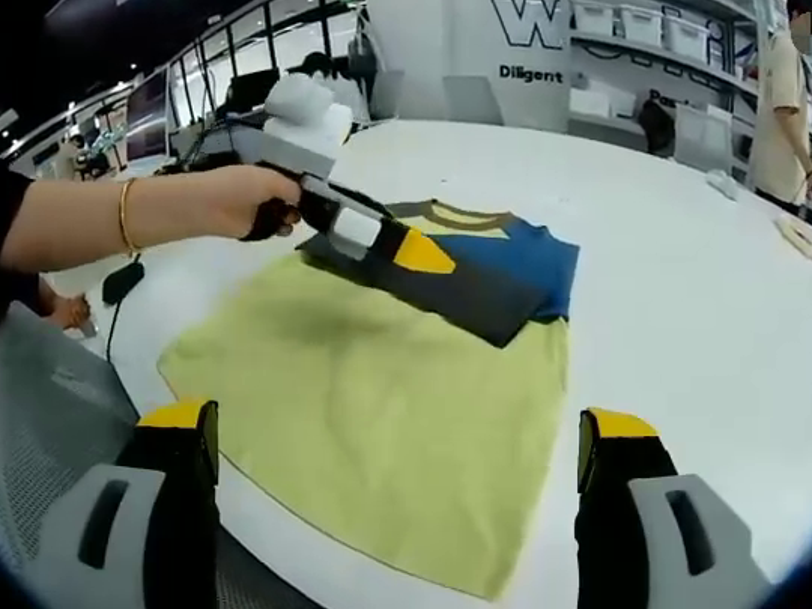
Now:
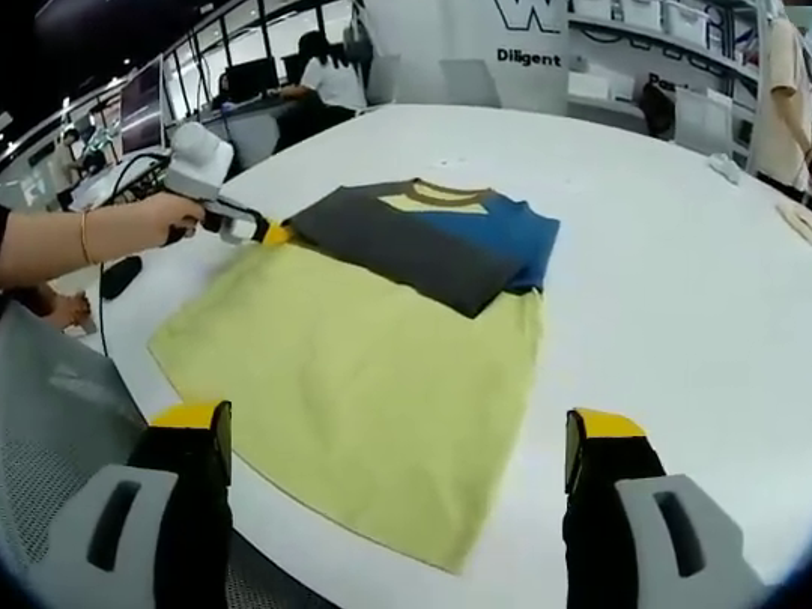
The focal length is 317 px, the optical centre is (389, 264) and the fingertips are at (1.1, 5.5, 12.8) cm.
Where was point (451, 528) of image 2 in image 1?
[489, 557]
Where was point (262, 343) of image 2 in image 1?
[277, 363]
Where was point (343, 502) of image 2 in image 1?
[379, 537]
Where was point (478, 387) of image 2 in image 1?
[507, 414]
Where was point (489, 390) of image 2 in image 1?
[521, 419]
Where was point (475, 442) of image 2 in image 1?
[510, 473]
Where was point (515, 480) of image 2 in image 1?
[546, 507]
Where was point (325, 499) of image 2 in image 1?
[361, 535]
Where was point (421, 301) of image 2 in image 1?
[448, 329]
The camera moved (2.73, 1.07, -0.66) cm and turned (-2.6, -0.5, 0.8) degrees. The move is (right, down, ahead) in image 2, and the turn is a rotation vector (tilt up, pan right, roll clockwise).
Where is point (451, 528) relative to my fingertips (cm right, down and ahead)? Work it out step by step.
Match in image 1: (489, 557)
Lens distortion: too large to triangulate
Depth: about 13.9 cm
Right of the camera: about 3.7 cm
Down from the camera: about 15.8 cm
Offset = (right, down, depth) - fingertips = (3.7, 15.8, 13.9) - (1.1, 5.5, 12.8) = (2.6, 10.3, 1.1) cm
If I closed now, would that point be between the fingertips? no
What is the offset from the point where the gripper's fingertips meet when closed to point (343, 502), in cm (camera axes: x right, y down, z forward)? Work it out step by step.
Match in image 1: (379, 537)
Lens distortion: too large to triangulate
Depth: about 15.9 cm
Right of the camera: about -3.0 cm
Down from the camera: about 15.2 cm
Offset = (right, down, depth) - fingertips = (-3.0, 15.2, 15.9) - (1.1, 5.5, 12.8) = (-4.1, 9.7, 3.1) cm
If I closed now, would that point be between the fingertips? no
